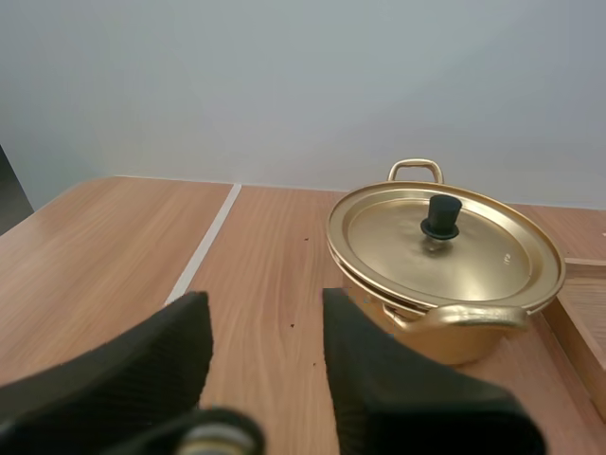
Query: Which one is deeper in the image, the point at (248, 408) or the point at (149, 21)?
Result: The point at (149, 21)
Query: Which one is deeper in the image, the point at (232, 353) or the point at (310, 210)?
Result: The point at (310, 210)
Query: Which one is deeper in the image, the point at (457, 260) or the point at (202, 237)?
Result: The point at (202, 237)
Query: Would you say the point at (226, 19) sits under 20 centimeters away from the camera? Reply YES or NO.
Result: NO
Query: I want to know how far the point at (232, 353) is from the point at (457, 260). A rough figure will do.
Result: About 18 centimeters
Query: I need the actual distance from the point at (310, 210) to the point at (226, 19), not the on-screen one. A rough figure will do.
Result: About 24 centimeters
Query: Calculate the distance from the point at (202, 237) to the point at (149, 21). A rough figure will do.
Result: About 25 centimeters
